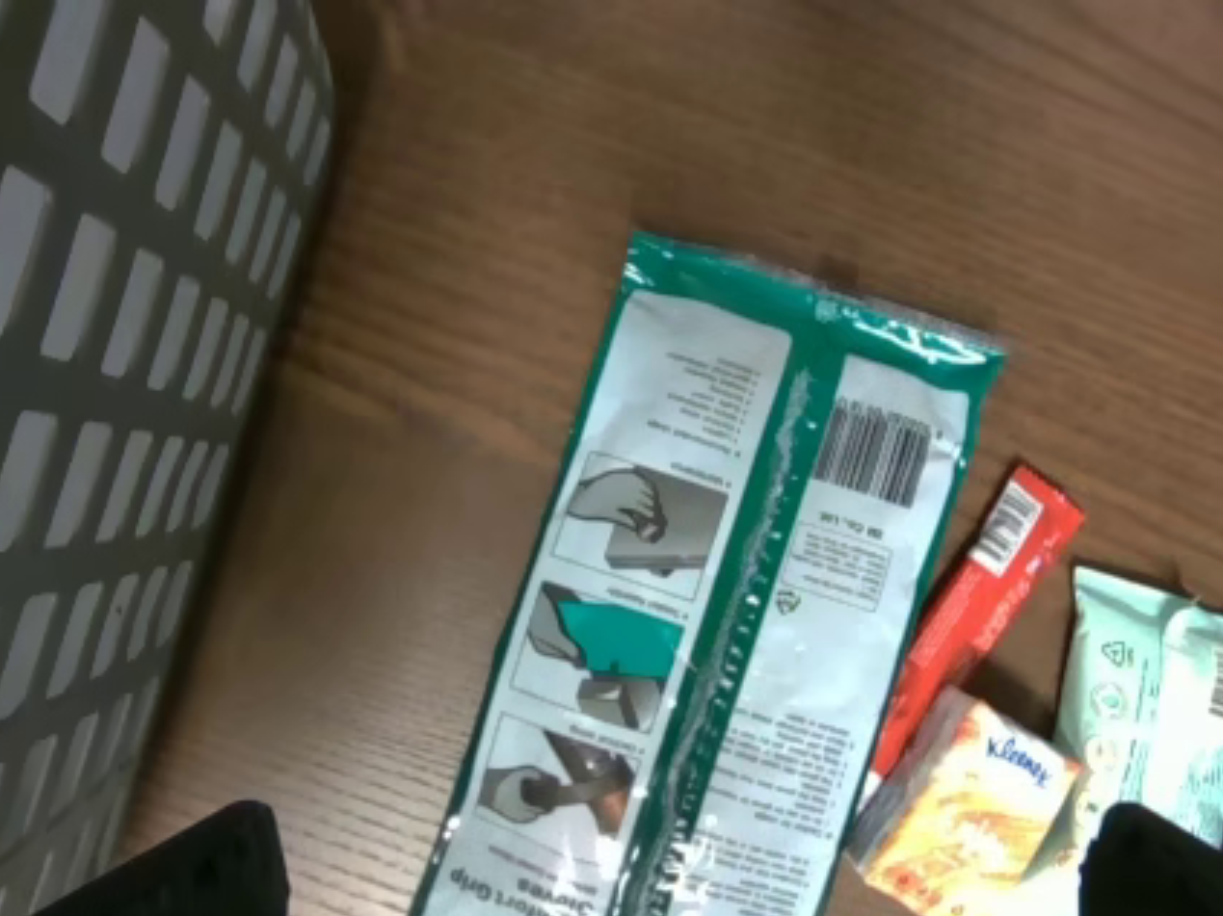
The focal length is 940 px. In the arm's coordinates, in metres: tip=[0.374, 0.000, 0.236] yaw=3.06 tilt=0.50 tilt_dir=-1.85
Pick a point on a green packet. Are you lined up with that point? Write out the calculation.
Green packet: pixel (773, 434)
Spot straight below the gripper: (606, 641)
Error right in the image ≈ 0.056 m
Error up in the image ≈ 0.072 m
Image right, in the arm's axes = (cos(yaw), sin(yaw)) = (cos(3.06), sin(3.06)) = (-0.997, 0.082)
Image up, in the arm's axes = (-sin(yaw), cos(yaw)) = (-0.082, -0.997)
Move = error right × image right + error up × image up = 0.056 × (-0.997, 0.082) + 0.072 × (-0.082, -0.997) = (-0.062, -0.067) m
New position = tip + move = (0.374, 0.000) + (-0.062, -0.067) = (0.312, -0.067) m
Distance to move = √((-0.062)² + (-0.067)²) = 0.091 m
Lined up (within 0.02 m)? 0.091 ≥ 0.02, so no
